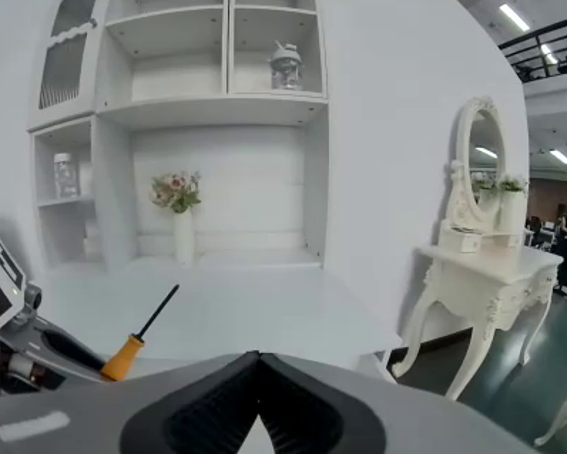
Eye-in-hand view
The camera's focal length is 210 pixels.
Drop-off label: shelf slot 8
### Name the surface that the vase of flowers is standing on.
A white desk

### Where along the depth axis is the surface at (416, 345), counting from the camera? Answer in inches. Roughly is fine.
41 inches

### dist the surface at (416, 345) to the screwdriver at (134, 345)? Answer in inches. Roughly is fine.
54 inches

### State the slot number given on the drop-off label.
The drop-off label gives slot 8.

### Which is at less depth: the surface at (307, 261) or the surface at (381, 78)?
the surface at (307, 261)

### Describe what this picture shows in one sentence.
A wide-angle view from a gripper shows a white desk with shelves above it, a vase of flowers, an orange-handled screwdriver and a white vanity table with an oval mirror.

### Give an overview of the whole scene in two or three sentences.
A white desk with built-in shelving stands against a white wall, with a vase of flowers on it and clear containers on the shelves. An orange-handled screwdriver with a dark shaft is at the lower left, near some grey and black equipment, and black gripper fingers are at the bottom. To the right is an ornate white vanity table with an oval mirror, and a larger indoor space with ceiling lights is visible beyond it.

### Does the screwdriver at (134, 345) fall at a range of less than 3 inches from the camera?
no

